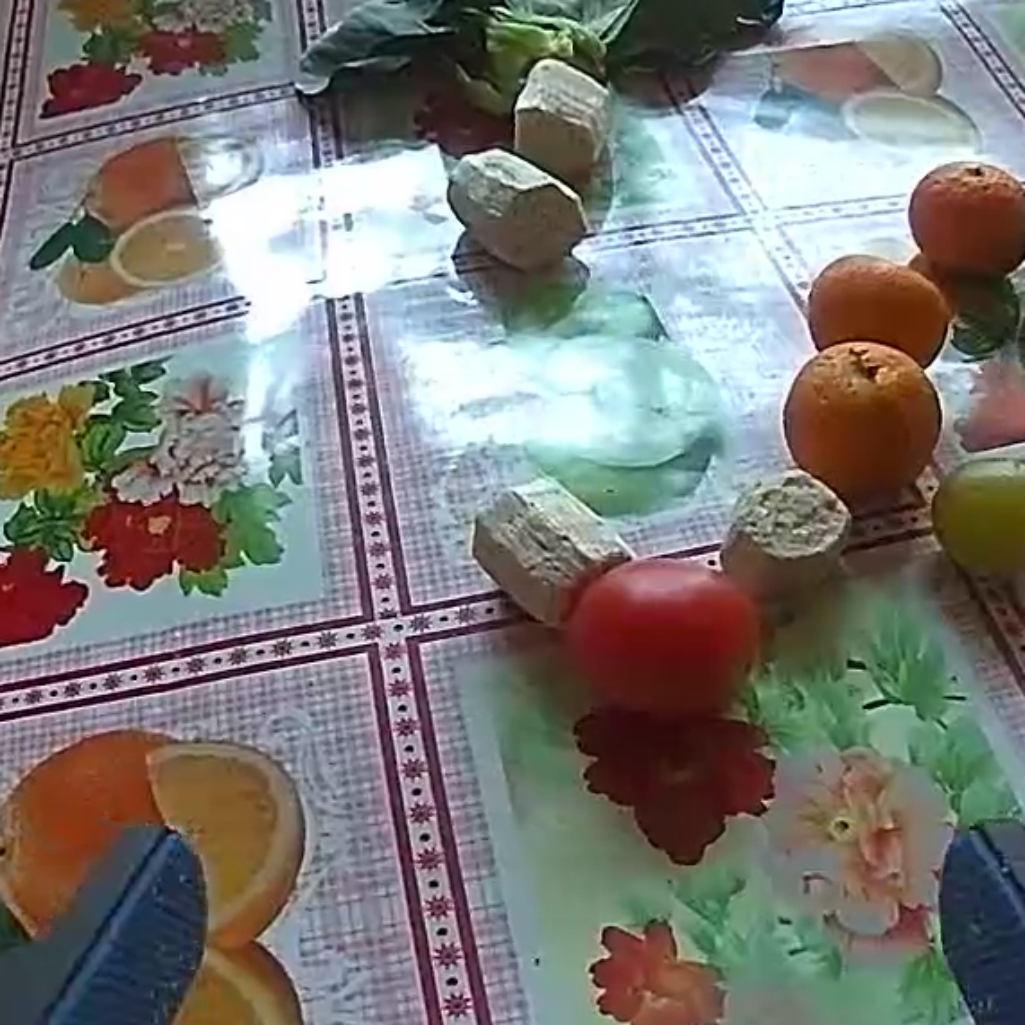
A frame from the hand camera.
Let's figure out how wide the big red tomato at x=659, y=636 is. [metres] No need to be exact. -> 0.04 m.
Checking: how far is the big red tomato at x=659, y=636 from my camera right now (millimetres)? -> 195 mm.
